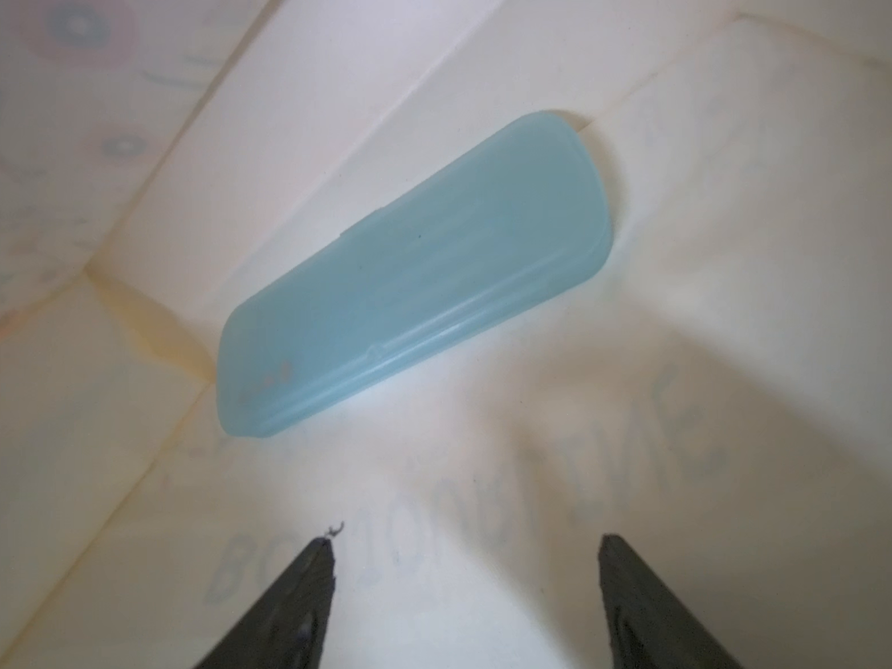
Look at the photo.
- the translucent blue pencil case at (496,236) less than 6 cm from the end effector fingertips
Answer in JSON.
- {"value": false}
